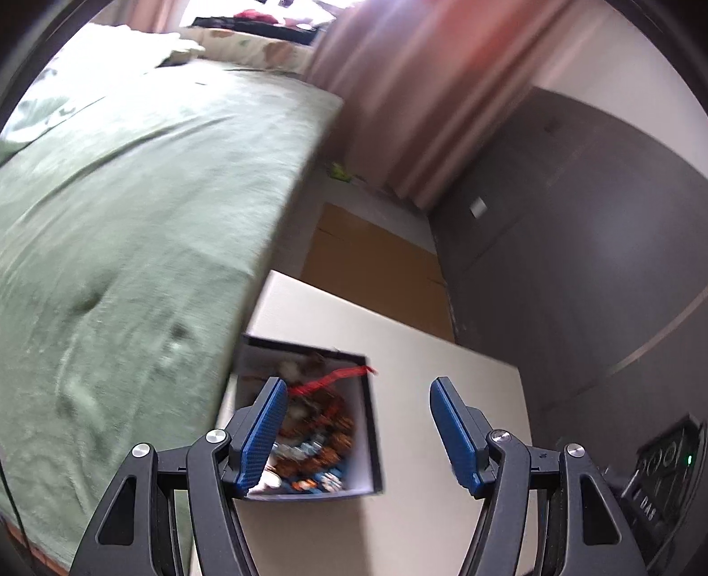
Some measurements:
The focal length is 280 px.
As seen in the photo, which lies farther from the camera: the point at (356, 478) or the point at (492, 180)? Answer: The point at (492, 180) sits farther back.
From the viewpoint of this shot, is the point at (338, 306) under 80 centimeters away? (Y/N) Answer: Y
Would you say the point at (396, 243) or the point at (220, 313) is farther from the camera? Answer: The point at (396, 243) sits farther back.
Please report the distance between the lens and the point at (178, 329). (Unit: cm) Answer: It's 21.7 centimeters away.
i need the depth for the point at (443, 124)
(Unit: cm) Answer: Maybe 126.0 centimeters.
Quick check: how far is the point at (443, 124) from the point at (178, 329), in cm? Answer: Roughly 154.2 centimeters in a straight line.
